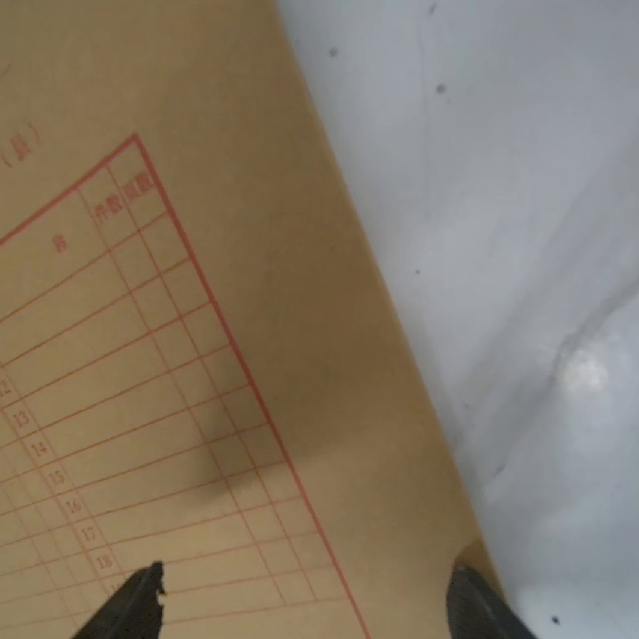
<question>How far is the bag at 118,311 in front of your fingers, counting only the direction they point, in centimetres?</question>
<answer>3.5</answer>
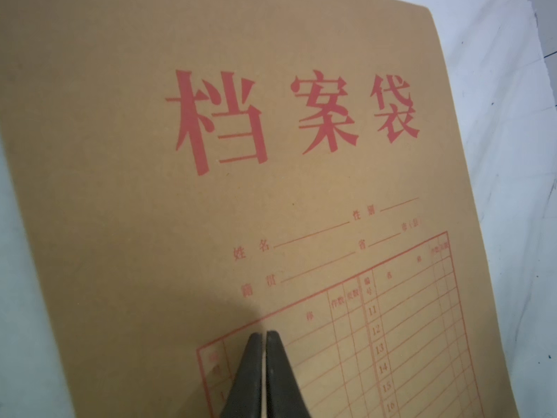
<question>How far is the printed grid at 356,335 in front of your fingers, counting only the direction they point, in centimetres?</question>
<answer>1.5</answer>
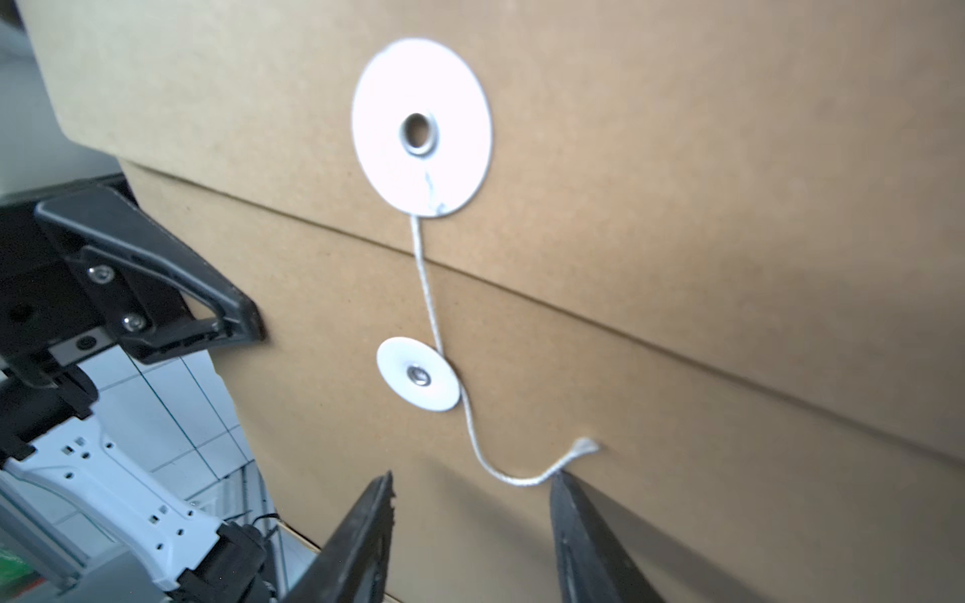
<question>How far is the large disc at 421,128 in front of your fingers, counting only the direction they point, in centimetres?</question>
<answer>0.7</answer>
